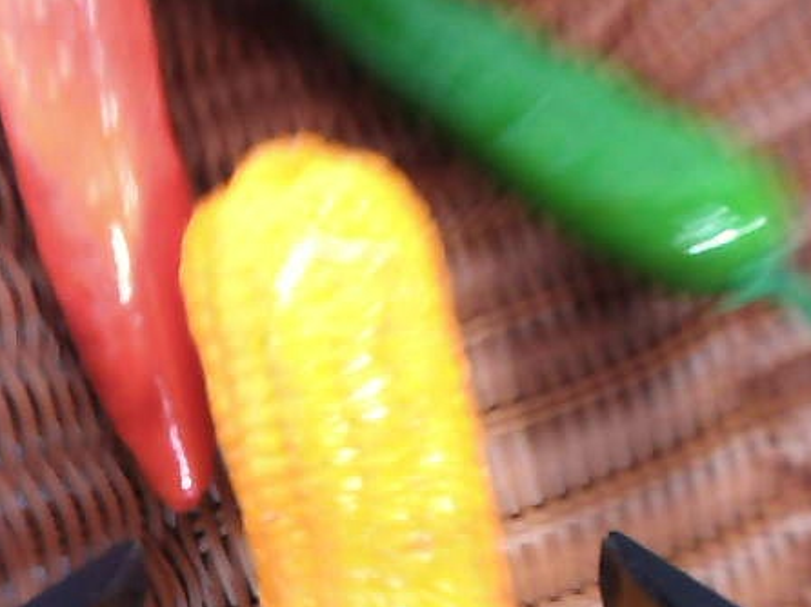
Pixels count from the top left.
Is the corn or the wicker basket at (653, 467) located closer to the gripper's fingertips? the corn
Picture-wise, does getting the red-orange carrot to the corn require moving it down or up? down
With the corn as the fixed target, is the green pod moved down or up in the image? down
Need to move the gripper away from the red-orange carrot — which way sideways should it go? right
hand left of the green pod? yes
